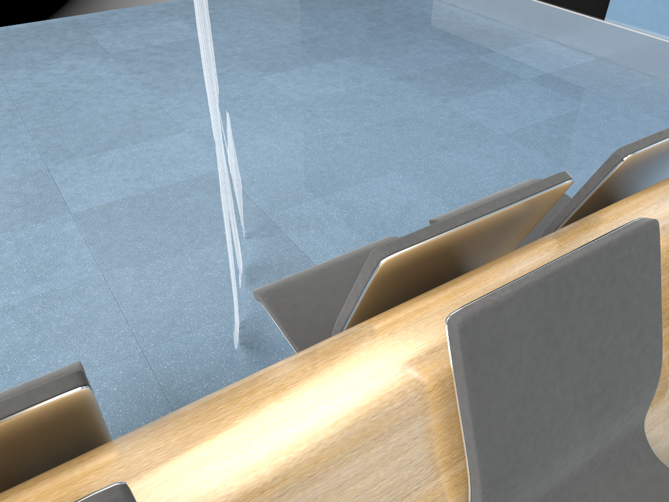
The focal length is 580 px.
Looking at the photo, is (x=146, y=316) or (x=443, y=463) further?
(x=146, y=316)

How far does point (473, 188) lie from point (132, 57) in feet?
9.02

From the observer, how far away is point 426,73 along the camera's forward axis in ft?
13.0

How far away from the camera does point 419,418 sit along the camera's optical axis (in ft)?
3.03

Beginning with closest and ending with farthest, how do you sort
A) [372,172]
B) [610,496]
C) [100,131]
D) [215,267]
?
[610,496]
[215,267]
[372,172]
[100,131]

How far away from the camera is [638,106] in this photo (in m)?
3.55

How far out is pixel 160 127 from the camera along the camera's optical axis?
10.8 ft

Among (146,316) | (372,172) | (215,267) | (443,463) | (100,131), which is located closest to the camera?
(443,463)

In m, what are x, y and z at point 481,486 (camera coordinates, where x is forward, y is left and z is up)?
(0.93, -0.24, -0.38)

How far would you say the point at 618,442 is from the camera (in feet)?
3.91

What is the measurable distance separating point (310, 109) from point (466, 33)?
6.19ft

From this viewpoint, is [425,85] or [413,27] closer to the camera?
[425,85]

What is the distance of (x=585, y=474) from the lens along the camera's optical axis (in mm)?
1154

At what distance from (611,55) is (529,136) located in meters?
1.48

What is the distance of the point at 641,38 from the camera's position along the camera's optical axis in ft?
12.8

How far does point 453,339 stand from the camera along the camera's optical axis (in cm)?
86

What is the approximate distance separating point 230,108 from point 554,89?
2.08 metres

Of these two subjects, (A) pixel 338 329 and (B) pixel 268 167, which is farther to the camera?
(B) pixel 268 167

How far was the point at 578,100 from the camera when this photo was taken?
3.63 m

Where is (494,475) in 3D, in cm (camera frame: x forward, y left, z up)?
(94, -26, -37)

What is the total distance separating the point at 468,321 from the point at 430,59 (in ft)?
12.0

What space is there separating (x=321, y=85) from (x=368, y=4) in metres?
1.93

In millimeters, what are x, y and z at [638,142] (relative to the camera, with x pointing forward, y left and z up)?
(1276, -670, 240)
